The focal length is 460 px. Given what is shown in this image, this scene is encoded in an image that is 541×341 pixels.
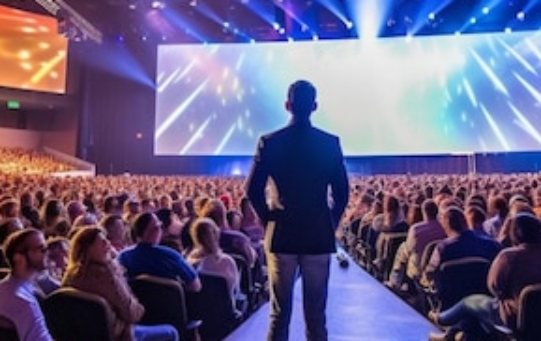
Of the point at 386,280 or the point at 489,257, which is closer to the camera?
the point at 489,257

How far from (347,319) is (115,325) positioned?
2272 millimetres

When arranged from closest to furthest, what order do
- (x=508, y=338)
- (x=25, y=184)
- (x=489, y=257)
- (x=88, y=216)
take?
1. (x=508, y=338)
2. (x=489, y=257)
3. (x=88, y=216)
4. (x=25, y=184)

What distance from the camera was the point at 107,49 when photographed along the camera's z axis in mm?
22167

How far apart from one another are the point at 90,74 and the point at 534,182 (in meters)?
20.1

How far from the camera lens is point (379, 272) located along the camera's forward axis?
6196 millimetres

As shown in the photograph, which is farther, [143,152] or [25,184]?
[143,152]

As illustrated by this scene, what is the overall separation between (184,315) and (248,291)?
146 centimetres

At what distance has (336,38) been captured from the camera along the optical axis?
60.8 feet

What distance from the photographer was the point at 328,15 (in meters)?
17.5

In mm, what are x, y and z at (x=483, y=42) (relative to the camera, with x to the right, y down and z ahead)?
(7708, -4647, 16097)

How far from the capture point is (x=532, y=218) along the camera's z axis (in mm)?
3003

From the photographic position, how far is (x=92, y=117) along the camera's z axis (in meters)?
23.0

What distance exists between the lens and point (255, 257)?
16.8ft

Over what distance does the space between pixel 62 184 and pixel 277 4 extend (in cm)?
942

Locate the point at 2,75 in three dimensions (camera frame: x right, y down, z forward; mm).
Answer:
(-11172, -4007, 19427)

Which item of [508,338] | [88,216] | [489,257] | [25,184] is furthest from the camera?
[25,184]

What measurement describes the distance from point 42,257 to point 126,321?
606 mm

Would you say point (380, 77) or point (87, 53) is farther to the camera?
point (87, 53)

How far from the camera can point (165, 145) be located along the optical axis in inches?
741

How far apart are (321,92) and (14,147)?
16.5 metres

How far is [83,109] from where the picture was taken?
2270 centimetres

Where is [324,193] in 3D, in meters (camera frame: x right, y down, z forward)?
(0.29, 0.12, 2.44)
